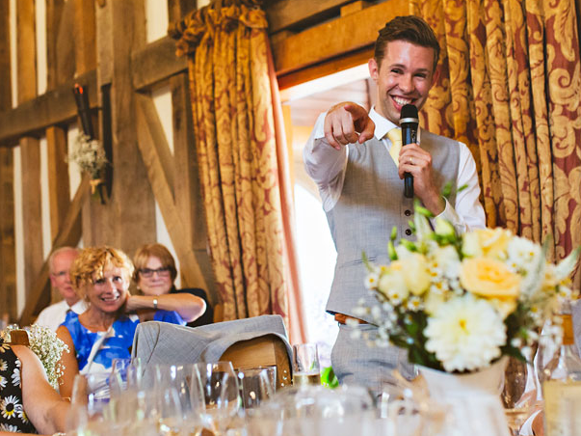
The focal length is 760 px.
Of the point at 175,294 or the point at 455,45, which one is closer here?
the point at 455,45

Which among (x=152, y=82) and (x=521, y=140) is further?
(x=152, y=82)

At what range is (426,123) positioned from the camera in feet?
10.6

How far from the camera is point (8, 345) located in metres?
2.13

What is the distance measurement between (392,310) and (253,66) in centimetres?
340

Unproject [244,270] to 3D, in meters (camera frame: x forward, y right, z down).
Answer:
(4.40, -0.27, 0.30)

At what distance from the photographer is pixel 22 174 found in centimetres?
697

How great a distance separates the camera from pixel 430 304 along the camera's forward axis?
103 centimetres

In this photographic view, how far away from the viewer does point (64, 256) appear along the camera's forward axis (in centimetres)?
498

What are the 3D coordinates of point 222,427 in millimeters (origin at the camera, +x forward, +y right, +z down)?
(1291, -117, 359)

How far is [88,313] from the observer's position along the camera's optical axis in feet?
12.2

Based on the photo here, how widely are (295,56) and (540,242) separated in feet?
6.22

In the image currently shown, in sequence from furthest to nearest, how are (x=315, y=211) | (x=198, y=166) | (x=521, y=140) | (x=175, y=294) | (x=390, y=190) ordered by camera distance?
(x=315, y=211) → (x=198, y=166) → (x=175, y=294) → (x=521, y=140) → (x=390, y=190)

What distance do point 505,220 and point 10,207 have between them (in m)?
5.70

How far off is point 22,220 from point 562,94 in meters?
5.78

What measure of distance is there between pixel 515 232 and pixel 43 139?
16.7 ft

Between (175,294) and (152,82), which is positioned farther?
(152,82)

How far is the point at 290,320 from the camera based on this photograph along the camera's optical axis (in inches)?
166

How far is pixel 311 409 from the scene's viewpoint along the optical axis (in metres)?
0.99

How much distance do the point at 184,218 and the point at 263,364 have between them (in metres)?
2.82

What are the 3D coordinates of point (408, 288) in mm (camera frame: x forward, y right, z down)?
(1038, 161, 97)

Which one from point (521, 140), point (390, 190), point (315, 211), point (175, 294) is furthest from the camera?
point (315, 211)

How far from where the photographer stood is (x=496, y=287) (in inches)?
38.8
